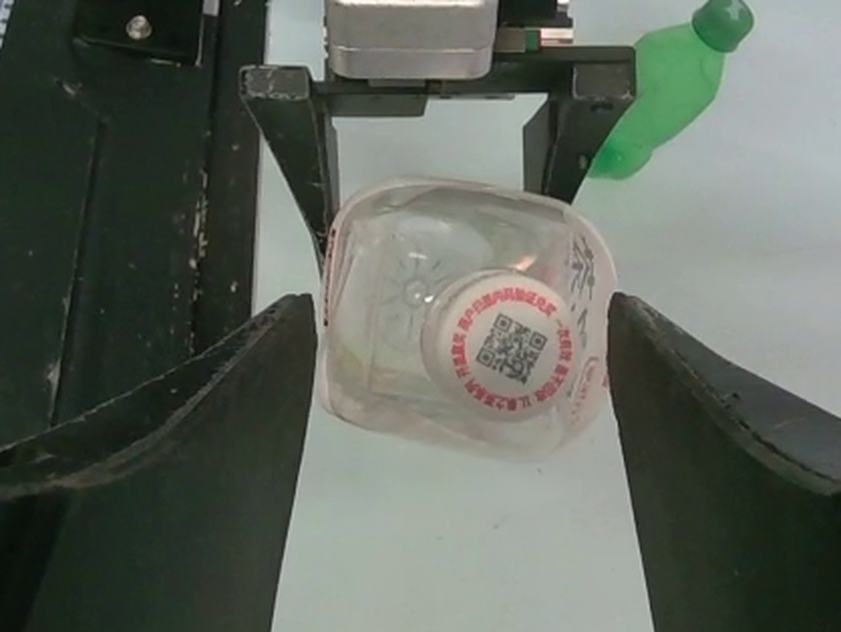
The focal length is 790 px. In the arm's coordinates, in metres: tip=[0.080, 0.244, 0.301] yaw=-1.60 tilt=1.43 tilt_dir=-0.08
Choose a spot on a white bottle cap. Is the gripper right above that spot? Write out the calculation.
White bottle cap: pixel (499, 345)
Spot straight below the gripper: (441, 326)
Offset right in the picture ≈ 0.012 m
Offset up in the picture ≈ -0.004 m
Picture right, in the arm's axes = (cos(yaw), sin(yaw)) = (cos(-1.60), sin(-1.60)) = (-0.029, -1.000)
Picture up, in the arm's axes = (-sin(yaw), cos(yaw)) = (1.000, -0.029)
Move = offset right × picture right + offset up × picture up = 0.012 × (-0.029, -1.000) + (-0.004) × (1.000, -0.029) = (-0.004, -0.012) m
New position = tip + move = (0.080, 0.244) + (-0.004, -0.012) = (0.076, 0.232) m
Distance to move = √((-0.004)² + (-0.012)²) = 0.013 m
Lined up (within 0.02 m)? 0.013 < 0.02, so yes
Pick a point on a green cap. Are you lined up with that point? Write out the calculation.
Green cap: pixel (723, 23)
Spot straight below the gripper: (441, 326)
Offset right in the picture ≈ 0.207 m
Offset up in the picture ≈ 0.259 m
Picture right, in the arm's axes = (cos(yaw), sin(yaw)) = (cos(-1.60), sin(-1.60)) = (-0.029, -1.000)
Picture up, in the arm's axes = (-sin(yaw), cos(yaw)) = (1.000, -0.029)
Move = offset right × picture right + offset up × picture up = 0.207 × (-0.029, -1.000) + 0.259 × (1.000, -0.029) = (0.253, -0.215) m
New position = tip + move = (0.080, 0.244) + (0.253, -0.215) = (0.333, 0.029) m
Distance to move = √(0.253² + (-0.215)²) = 0.332 m
Lined up (within 0.02 m)? 0.332 ≥ 0.02, so no
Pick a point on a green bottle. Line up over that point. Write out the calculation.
Green bottle: pixel (683, 57)
Spot straight below the gripper: (441, 326)
Offset right in the picture ≈ 0.200 m
Offset up in the picture ≈ 0.256 m
Picture right, in the arm's axes = (cos(yaw), sin(yaw)) = (cos(-1.60), sin(-1.60)) = (-0.029, -1.000)
Picture up, in the arm's axes = (-sin(yaw), cos(yaw)) = (1.000, -0.029)
Move = offset right × picture right + offset up × picture up = 0.200 × (-0.029, -1.000) + 0.256 × (1.000, -0.029) = (0.250, -0.207) m
New position = tip + move = (0.080, 0.244) + (0.250, -0.207) = (0.330, 0.037) m
Distance to move = √(0.250² + (-0.207)²) = 0.325 m
Lined up before moving (within 0.02 m)? 0.325 ≥ 0.02, so no
